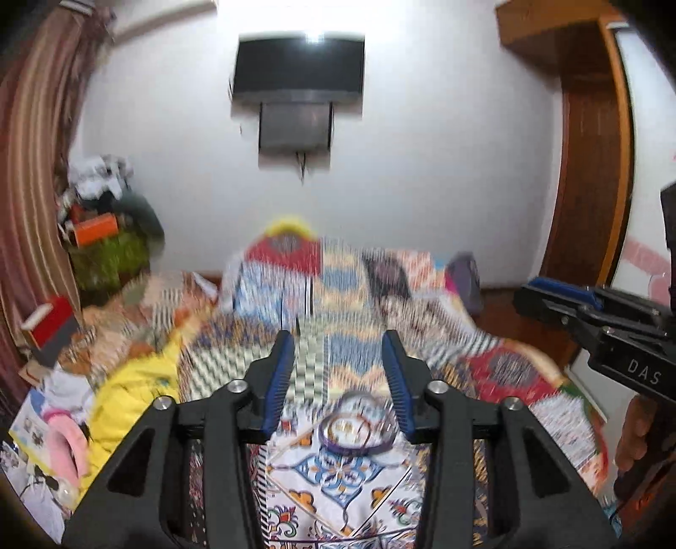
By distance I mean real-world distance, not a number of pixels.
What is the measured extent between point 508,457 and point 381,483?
0.943ft

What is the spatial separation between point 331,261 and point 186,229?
1165 millimetres

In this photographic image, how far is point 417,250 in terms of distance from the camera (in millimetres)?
1716

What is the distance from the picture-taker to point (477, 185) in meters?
1.551

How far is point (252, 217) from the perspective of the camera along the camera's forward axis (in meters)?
1.503

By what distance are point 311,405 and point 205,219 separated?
147.0cm

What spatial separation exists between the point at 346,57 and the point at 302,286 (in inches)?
51.41

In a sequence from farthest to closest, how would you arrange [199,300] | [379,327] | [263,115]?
1. [263,115]
2. [199,300]
3. [379,327]

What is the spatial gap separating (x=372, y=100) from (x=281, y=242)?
1074 mm

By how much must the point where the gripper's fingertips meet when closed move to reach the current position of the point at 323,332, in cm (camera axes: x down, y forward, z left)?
(9.3, 40.7, 3.3)

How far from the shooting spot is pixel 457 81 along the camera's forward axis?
1234 millimetres

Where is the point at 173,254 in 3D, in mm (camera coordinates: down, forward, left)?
(-120, 1523, 1141)

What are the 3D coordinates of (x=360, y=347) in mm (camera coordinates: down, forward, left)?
(139, 461, -39)

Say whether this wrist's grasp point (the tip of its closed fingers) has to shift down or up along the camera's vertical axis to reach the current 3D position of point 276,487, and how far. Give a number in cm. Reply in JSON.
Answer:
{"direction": "down", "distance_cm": 22.6}

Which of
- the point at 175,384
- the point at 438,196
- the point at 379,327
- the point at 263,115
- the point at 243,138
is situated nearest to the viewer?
the point at 175,384

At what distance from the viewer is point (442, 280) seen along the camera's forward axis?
2.918 feet

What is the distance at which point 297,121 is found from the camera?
1236mm

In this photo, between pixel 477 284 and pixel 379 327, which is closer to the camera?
pixel 379 327

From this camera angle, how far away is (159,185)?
1316mm

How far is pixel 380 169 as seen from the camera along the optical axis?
4.812 feet

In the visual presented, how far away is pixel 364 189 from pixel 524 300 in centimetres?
147.6

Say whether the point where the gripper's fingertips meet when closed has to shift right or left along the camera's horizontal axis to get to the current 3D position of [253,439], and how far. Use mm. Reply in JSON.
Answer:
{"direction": "left", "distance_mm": 27}

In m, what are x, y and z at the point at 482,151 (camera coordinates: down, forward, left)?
(-0.831, 1.449, -0.987)

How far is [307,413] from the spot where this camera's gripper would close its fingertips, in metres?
0.273

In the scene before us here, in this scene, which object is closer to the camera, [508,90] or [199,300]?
[199,300]

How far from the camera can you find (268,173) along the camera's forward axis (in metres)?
1.407

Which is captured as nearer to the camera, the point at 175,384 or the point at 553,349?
the point at 175,384
